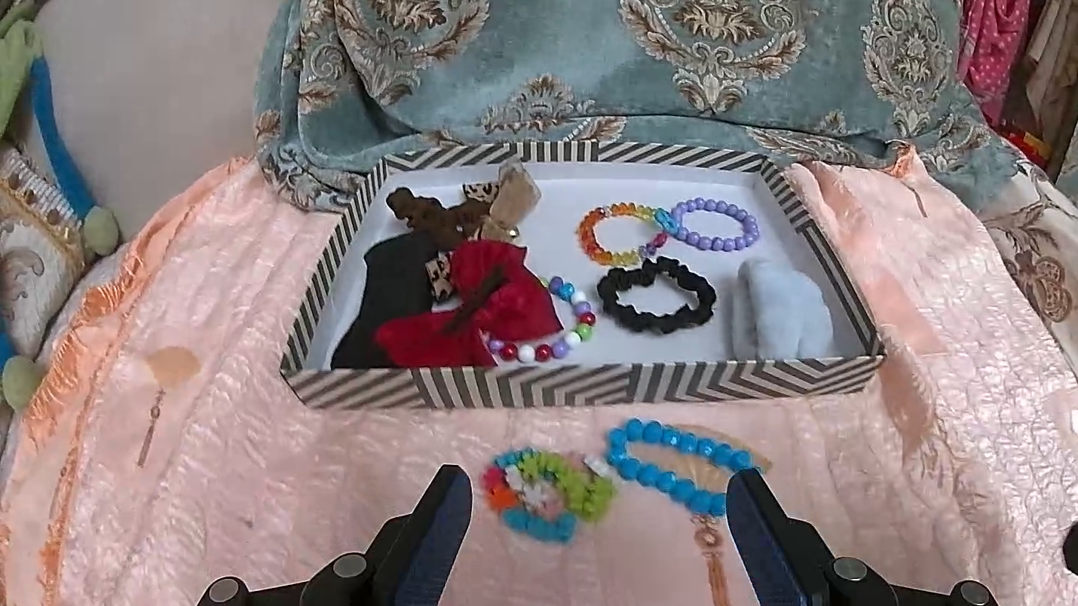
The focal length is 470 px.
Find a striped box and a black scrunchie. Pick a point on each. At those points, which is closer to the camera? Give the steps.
Striped box: pixel (801, 377), depth ≈ 22.9 cm
Black scrunchie: pixel (617, 278), depth ≈ 28.3 cm
Depths: 22.9 < 28.3
Answer: striped box
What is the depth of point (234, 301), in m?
0.28
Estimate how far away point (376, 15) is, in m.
0.30
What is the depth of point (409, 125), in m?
0.38
